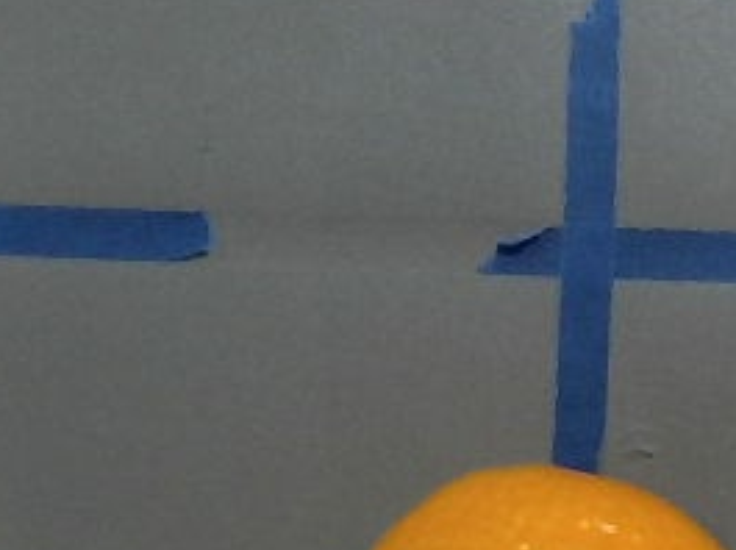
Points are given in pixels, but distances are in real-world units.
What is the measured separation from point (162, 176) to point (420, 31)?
57 mm

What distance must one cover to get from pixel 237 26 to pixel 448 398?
84 millimetres

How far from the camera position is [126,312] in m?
0.253

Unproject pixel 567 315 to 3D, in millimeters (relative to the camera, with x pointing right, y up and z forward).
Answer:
(38, -8, 241)

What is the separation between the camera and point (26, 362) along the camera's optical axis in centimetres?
25.4

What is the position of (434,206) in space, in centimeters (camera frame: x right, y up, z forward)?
(1.3, 1.3, 24.8)

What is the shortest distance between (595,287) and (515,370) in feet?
0.072

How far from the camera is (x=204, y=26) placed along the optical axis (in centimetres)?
25.9

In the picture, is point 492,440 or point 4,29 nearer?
point 492,440

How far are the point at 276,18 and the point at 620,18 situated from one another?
0.068 m

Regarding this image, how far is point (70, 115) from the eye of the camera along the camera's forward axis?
0.260 m

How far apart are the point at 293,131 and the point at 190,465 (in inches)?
2.61

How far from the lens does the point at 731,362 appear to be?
23.6cm

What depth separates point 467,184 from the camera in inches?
9.73

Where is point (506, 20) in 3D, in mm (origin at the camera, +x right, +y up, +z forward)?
(27, 50, 251)

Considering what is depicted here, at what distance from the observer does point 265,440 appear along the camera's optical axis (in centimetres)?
24.6

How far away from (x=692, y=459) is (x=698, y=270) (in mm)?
36

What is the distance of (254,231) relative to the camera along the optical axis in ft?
0.825

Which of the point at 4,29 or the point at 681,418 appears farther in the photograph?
the point at 4,29

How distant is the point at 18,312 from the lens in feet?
0.838
